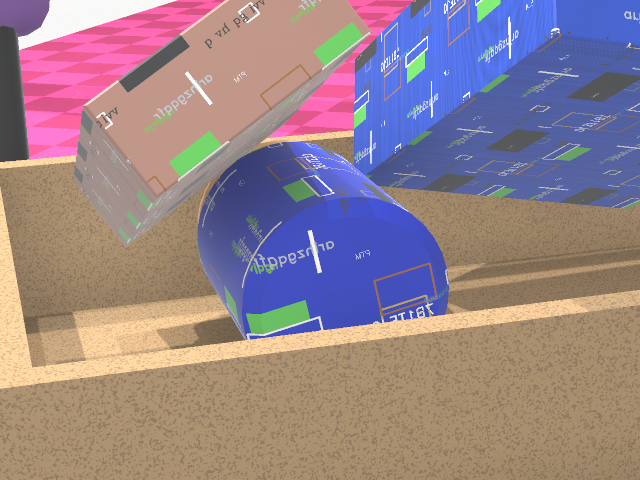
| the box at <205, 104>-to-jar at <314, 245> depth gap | 3.1 inches. |
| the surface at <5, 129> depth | 28.6 inches. |
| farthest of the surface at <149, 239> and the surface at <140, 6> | The surface at <140, 6>. |
